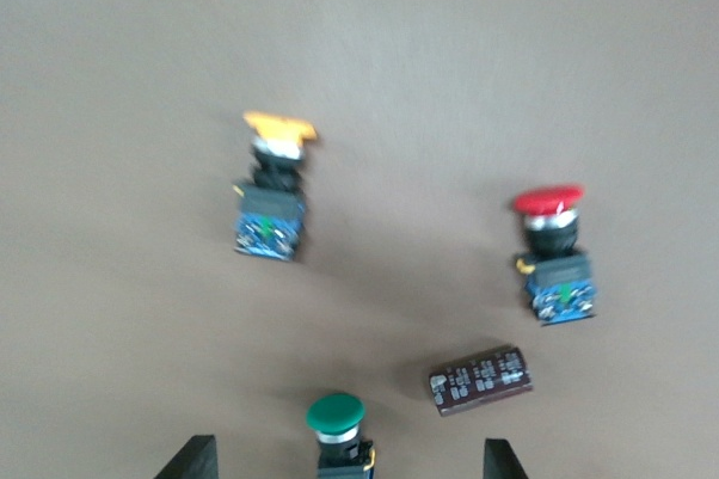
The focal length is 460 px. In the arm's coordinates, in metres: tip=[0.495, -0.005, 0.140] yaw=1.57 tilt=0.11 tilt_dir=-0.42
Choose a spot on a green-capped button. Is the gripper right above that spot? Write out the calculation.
Green-capped button: pixel (332, 415)
Going straight down, the gripper lands at: (376, 324)
Error right in the image ≈ -0.028 m
Error up in the image ≈ -0.055 m
Image right, in the arm's axes = (cos(yaw), sin(yaw)) = (cos(1.57), sin(1.57)) = (0.001, 1.000)
Image up, in the arm's axes = (-sin(yaw), cos(yaw)) = (-1.000, 0.001)
Move = error right × image right + error up × image up = -0.028 × (0.001, 1.000) + (-0.055) × (-1.000, 0.001) = (0.055, -0.028) m
Goal = tip + move = (0.495, -0.005) + (0.055, -0.028) = (0.550, -0.033) m
Distance to move = √(0.055² + (-0.028)²) = 0.062 m
Lined up (within 0.02 m)? 0.062 ≥ 0.02, so no
